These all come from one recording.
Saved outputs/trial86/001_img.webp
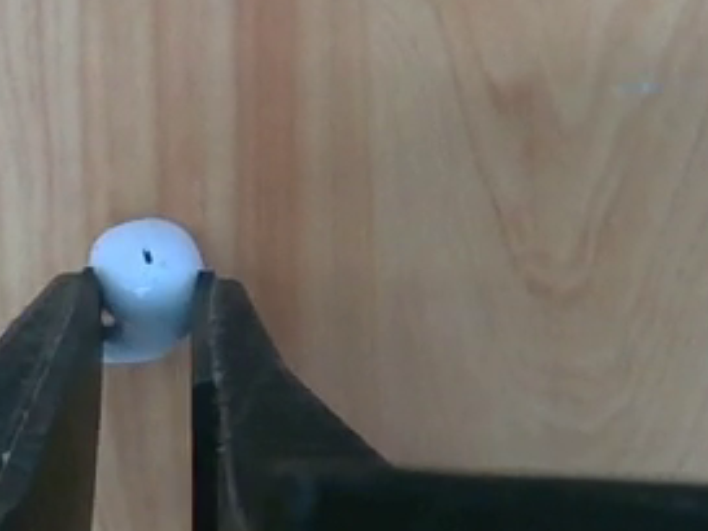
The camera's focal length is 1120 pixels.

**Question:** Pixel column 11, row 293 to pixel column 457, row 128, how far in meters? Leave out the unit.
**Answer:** 0.068

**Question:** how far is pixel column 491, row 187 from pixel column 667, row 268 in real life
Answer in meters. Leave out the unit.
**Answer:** 0.029

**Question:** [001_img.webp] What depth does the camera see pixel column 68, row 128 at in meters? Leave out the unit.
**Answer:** 0.150

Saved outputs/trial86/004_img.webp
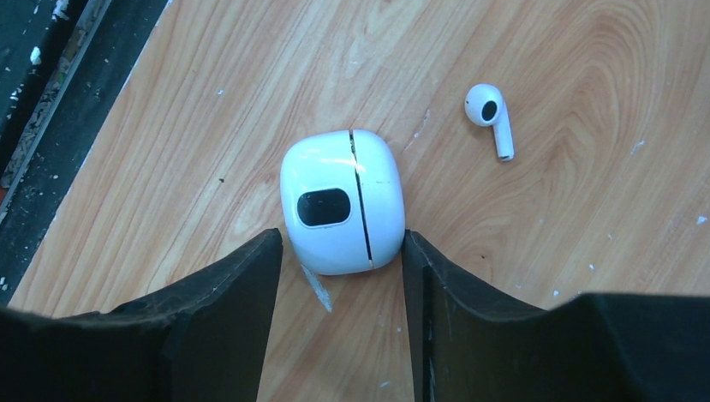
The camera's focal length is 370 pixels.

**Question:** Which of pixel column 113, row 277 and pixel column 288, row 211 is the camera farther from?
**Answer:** pixel column 113, row 277

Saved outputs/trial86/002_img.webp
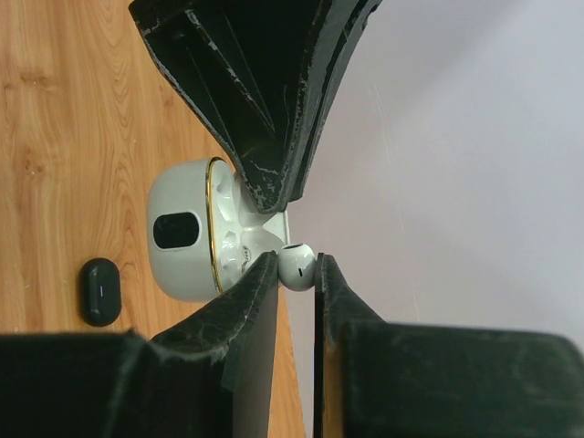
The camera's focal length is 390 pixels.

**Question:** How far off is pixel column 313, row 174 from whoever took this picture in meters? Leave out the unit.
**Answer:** 0.713

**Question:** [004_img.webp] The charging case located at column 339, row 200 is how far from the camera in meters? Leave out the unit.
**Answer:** 0.130

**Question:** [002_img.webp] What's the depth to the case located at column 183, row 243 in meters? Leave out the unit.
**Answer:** 0.138

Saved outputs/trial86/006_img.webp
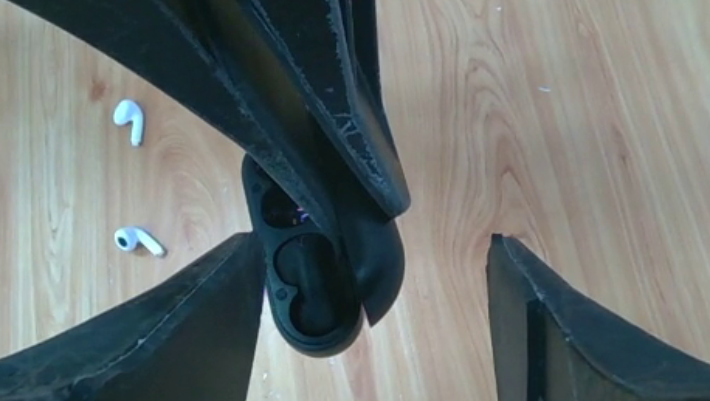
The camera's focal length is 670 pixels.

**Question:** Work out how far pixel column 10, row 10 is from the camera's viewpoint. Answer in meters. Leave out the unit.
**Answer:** 0.507

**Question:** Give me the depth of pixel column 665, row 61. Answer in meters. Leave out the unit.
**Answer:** 0.392

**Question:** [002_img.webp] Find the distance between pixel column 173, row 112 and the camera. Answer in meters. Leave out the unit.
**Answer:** 0.558

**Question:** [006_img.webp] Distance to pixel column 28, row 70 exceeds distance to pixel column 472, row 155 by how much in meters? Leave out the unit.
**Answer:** 0.086

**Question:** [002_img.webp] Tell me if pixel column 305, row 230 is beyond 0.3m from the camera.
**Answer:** yes

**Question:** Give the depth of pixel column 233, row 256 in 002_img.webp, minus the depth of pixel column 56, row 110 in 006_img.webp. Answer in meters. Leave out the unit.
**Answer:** -0.328

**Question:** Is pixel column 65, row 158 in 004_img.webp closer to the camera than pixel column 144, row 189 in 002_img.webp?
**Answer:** yes

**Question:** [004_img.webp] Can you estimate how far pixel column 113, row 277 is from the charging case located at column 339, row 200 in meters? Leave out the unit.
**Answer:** 0.109

